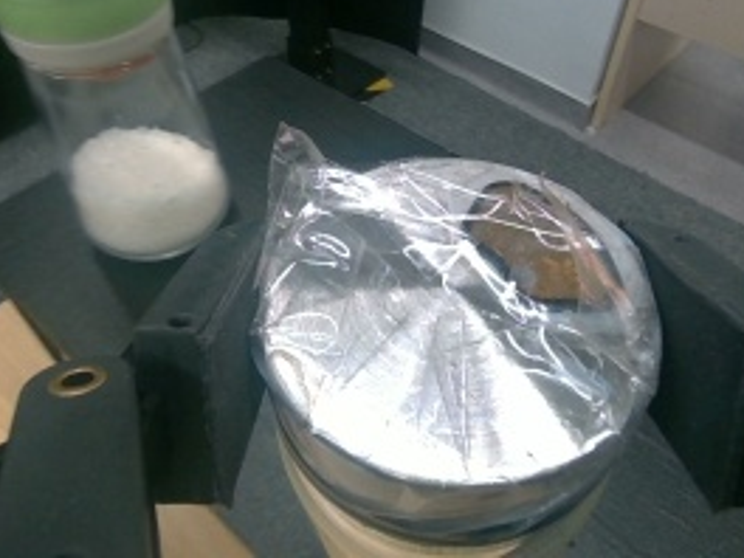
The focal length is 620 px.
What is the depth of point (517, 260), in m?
0.087
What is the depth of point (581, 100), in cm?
174.9
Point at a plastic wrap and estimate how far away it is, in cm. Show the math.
Pixel: (460, 333)
Edges: (259, 315), (656, 384)
Span in the image = sqrt((656 - 259)^2 + (384 - 315)^2) = 403 px
True span: about 5.3 cm
Depth = focal length * true span / span in the image = 620 * 5.3 / 403 = 8.2 cm
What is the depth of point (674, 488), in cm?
23.1
